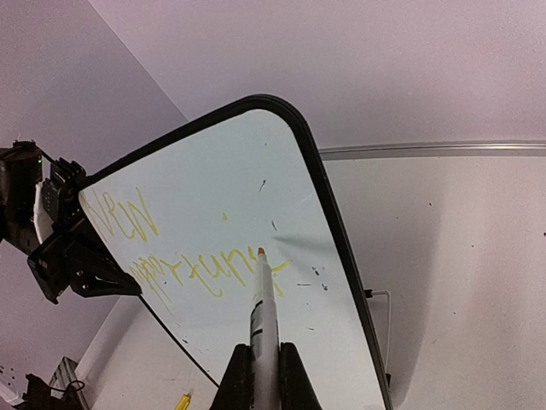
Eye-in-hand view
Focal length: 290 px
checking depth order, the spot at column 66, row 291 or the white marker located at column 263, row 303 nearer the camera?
The white marker located at column 263, row 303

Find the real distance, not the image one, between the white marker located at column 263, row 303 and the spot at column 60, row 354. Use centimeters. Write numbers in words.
Eighty centimetres

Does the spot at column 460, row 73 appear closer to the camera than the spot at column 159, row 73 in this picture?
Yes

